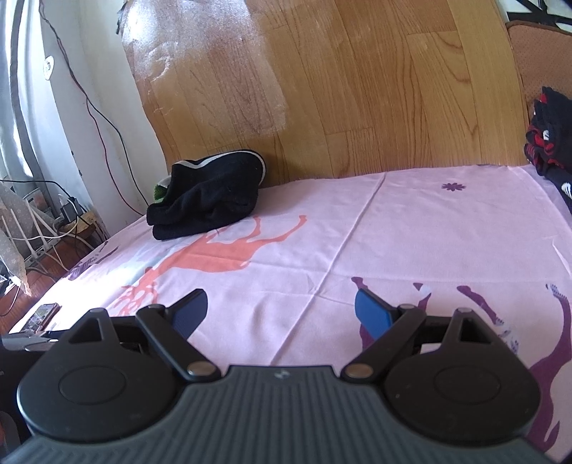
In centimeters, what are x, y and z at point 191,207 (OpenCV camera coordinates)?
(-15.7, -3.6, 47.2)

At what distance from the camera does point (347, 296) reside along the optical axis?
0.214 m

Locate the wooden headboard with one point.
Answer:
(358,89)

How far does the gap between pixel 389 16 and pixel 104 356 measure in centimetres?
50.7

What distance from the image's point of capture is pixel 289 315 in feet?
0.707

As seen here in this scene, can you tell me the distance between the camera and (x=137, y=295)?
30.5cm

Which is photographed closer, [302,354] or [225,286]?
[302,354]

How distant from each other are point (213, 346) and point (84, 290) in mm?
325

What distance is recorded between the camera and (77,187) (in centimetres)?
62.2

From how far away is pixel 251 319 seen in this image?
0.732 ft

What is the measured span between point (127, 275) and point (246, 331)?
26.0 centimetres

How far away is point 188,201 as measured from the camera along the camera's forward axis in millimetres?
471

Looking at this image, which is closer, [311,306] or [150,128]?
[311,306]

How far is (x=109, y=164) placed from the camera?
0.702 m

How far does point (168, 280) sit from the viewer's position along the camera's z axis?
317mm

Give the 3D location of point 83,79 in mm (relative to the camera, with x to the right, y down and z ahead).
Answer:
(-632, -488, 578)

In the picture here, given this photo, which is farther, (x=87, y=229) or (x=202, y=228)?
(x=87, y=229)

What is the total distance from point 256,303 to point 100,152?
2.468 ft
